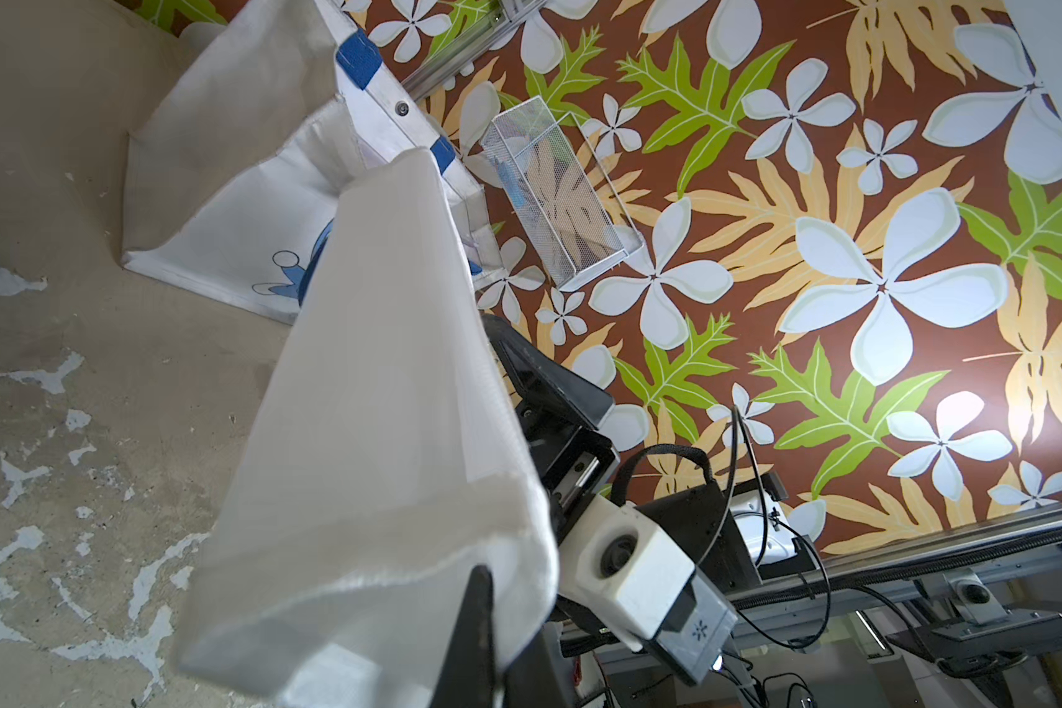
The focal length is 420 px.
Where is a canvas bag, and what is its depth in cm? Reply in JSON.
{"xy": [210, 201], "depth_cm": 33.0}
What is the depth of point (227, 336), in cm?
41.5
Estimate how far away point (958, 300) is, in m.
0.584
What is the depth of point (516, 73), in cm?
75.9
